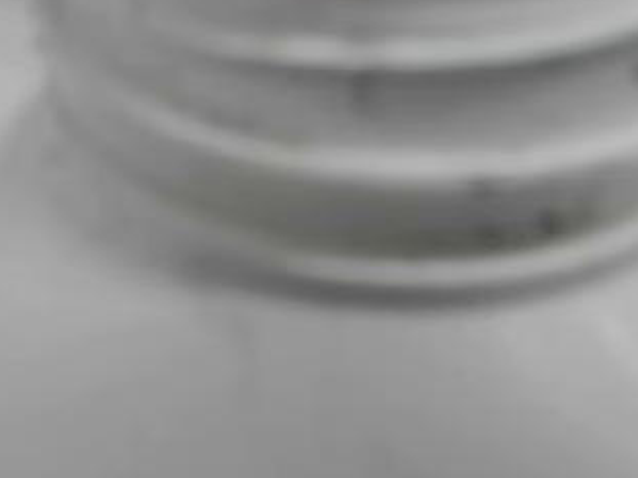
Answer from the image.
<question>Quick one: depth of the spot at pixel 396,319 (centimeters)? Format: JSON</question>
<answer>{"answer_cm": 19.6}</answer>
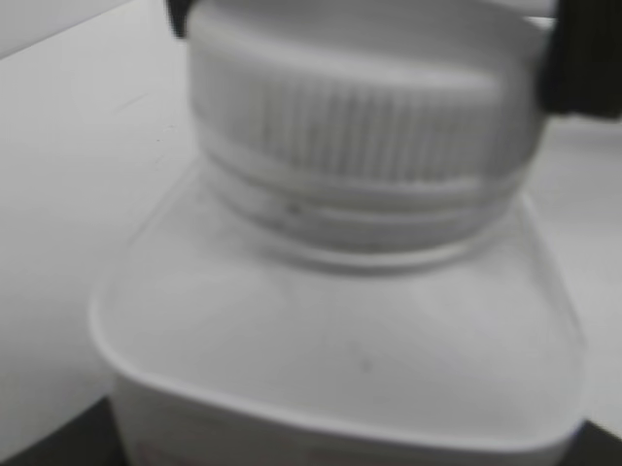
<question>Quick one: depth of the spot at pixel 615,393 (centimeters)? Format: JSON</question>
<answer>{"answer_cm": 15.6}</answer>
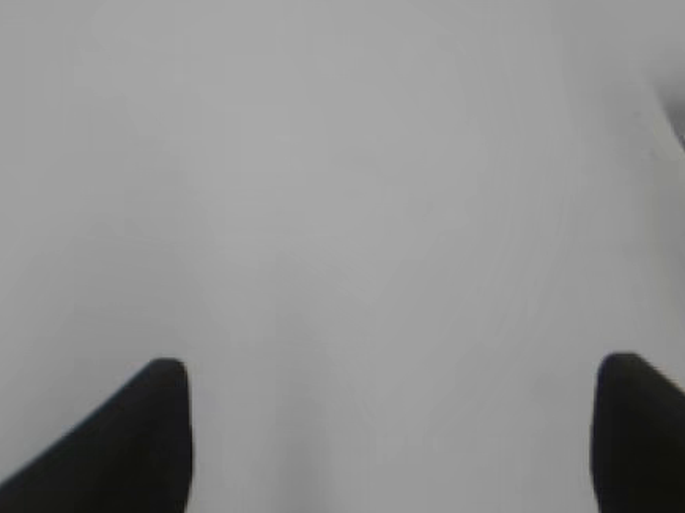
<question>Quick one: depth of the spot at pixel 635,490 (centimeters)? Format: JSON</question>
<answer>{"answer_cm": 10.5}</answer>
